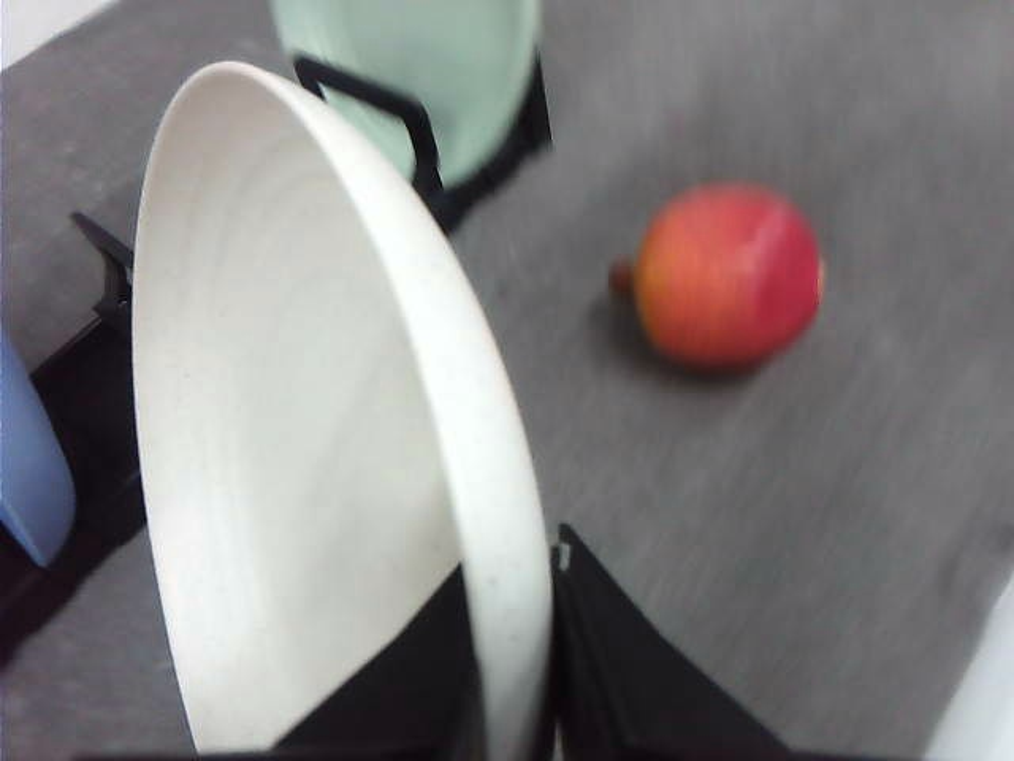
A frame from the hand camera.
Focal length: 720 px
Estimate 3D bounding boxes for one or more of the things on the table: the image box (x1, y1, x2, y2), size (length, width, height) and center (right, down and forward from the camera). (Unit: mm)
- red pomegranate: [610, 184, 822, 369], [85, 61, 70], [91, -36, 317] mm

